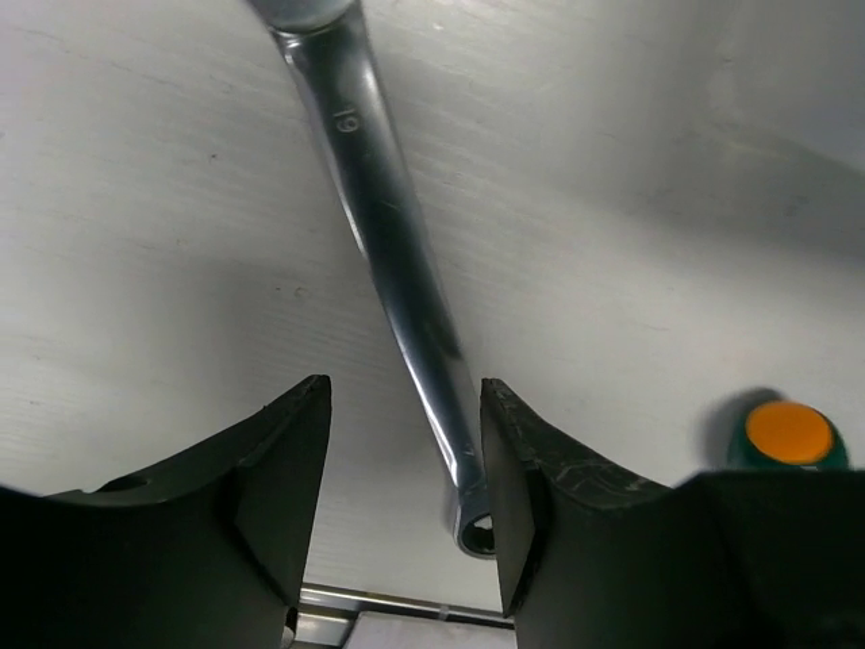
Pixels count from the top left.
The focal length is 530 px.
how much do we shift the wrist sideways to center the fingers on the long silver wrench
Left by 0.7 inches
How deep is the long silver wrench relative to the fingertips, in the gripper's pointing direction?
1.7 inches
